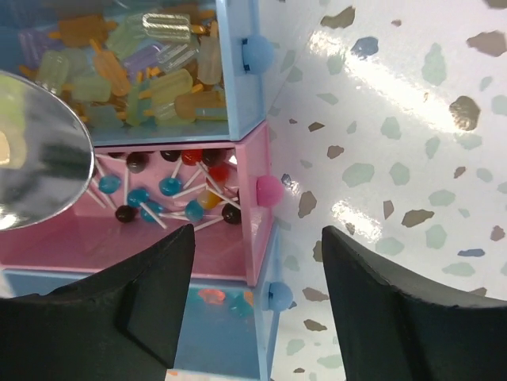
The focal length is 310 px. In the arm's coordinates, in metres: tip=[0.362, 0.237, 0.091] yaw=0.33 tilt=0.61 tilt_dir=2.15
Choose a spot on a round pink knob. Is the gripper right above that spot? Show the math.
Round pink knob: at (270, 186)
Going straight down, the gripper lands at: (258, 229)
Error right in the image ≈ 0.001 m
Error up in the image ≈ 0.013 m
Image right, in the arm's axes = (cos(yaw), sin(yaw)) = (cos(0.33), sin(0.33)) = (0.946, 0.324)
Image up, in the arm's axes = (-sin(yaw), cos(yaw)) = (-0.324, 0.946)
Move = error right × image right + error up × image up = 0.001 × (0.946, 0.324) + 0.013 × (-0.324, 0.946) = (-0.003, 0.013) m
Target = tip + move = (0.362, 0.237) + (-0.003, 0.013) = (0.359, 0.250) m
Length of the move = √((-0.003)² + 0.013²) = 0.013 m
Lined up (within 0.02 m)? 0.013 < 0.02, so yes
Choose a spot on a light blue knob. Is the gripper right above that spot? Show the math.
Light blue knob: at (257, 49)
Going straight down, the gripper lands at: (258, 229)
Error right in the image ≈ -0.005 m
Error up in the image ≈ 0.085 m
Image right, in the arm's axes = (cos(yaw), sin(yaw)) = (cos(0.33), sin(0.33)) = (0.946, 0.324)
Image up, in the arm's axes = (-sin(yaw), cos(yaw)) = (-0.324, 0.946)
Move = error right × image right + error up × image up = -0.005 × (0.946, 0.324) + 0.085 × (-0.324, 0.946) = (-0.032, 0.079) m
Target = tip + move = (0.362, 0.237) + (-0.032, 0.079) = (0.330, 0.316) m
Length of the move = √((-0.032)² + 0.079²) = 0.085 m
Lined up (within 0.02 m)? 0.085 ≥ 0.02, so no
